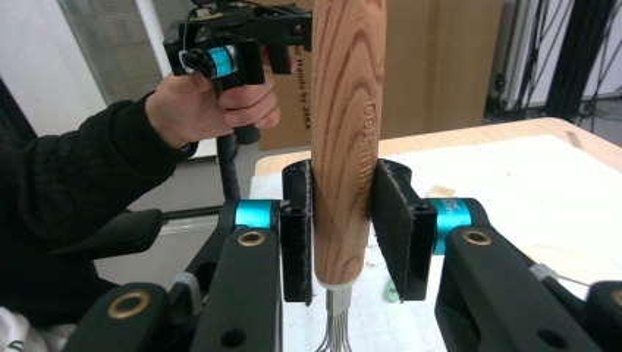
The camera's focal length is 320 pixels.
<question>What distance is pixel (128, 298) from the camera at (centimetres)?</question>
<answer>5.4 centimetres</answer>
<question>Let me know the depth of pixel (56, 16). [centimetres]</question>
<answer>183.2 centimetres</answer>
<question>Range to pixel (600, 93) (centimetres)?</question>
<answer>200.2 centimetres</answer>
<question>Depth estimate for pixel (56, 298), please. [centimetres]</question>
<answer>42.1 centimetres</answer>
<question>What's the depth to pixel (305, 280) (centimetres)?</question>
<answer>8.3 centimetres</answer>
